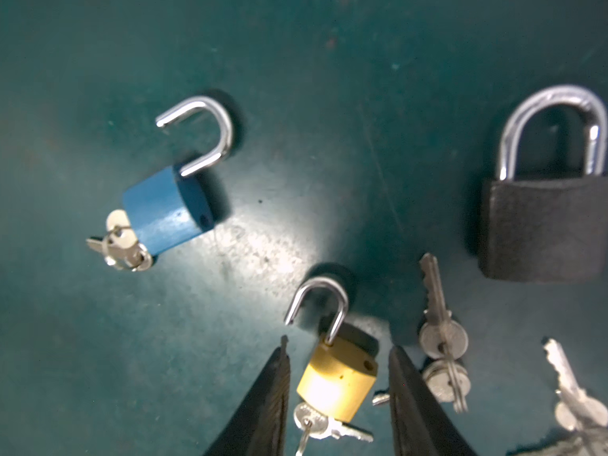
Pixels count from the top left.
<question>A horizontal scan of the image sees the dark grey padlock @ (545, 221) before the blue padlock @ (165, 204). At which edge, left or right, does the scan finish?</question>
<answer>left</answer>
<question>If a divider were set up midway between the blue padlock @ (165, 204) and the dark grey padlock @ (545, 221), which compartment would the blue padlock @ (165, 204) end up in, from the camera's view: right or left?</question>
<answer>left</answer>
